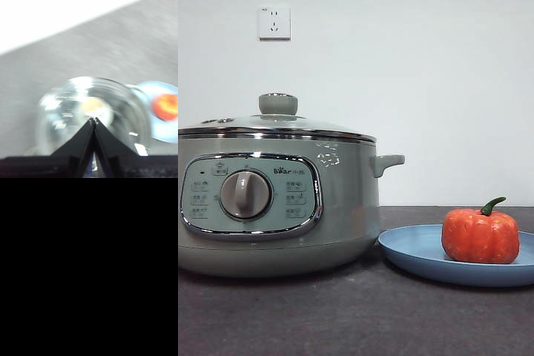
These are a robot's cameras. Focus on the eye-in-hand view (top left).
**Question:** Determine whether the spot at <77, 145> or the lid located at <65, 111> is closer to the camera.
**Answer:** The closer one is the spot at <77, 145>.

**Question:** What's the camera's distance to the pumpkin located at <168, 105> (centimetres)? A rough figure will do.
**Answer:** The pumpkin located at <168, 105> sits about 45cm away.

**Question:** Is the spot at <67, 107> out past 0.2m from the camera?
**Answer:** yes

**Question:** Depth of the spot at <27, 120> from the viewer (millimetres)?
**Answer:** It's 522mm away.

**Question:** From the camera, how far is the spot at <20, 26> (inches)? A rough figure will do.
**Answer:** The spot at <20, 26> sits about 26in away.

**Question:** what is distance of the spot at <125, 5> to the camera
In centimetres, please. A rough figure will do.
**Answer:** Looks like 92cm.

